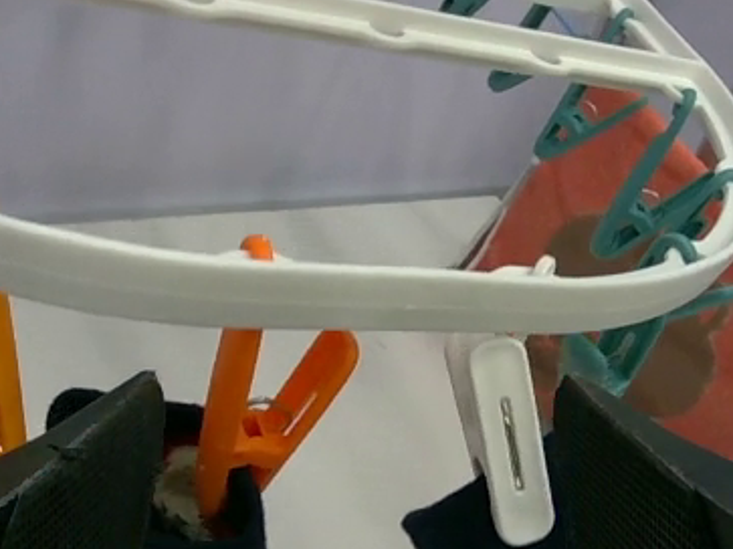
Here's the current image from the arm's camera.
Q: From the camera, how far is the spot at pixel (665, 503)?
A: 94 mm
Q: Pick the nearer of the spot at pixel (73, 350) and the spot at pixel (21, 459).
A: the spot at pixel (21, 459)
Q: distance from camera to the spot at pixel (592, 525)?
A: 124 mm
